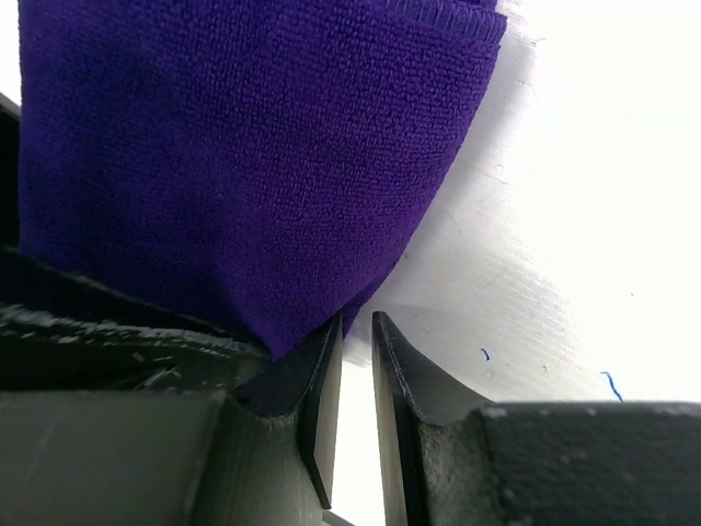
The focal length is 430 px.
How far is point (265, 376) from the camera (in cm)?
8.8
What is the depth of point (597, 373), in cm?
14.0
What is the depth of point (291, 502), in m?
0.063
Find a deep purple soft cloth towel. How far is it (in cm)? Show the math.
Position in the image: (234, 161)
Opposite edges: (21, 179), (443, 179)
Span in the image = 443 - 21 = 422 px
Physical span ≈ 11.6 cm
Distance from the camera = focal length × physical span / span in the image = 430 × 11.6 / 422 = 11.8 cm
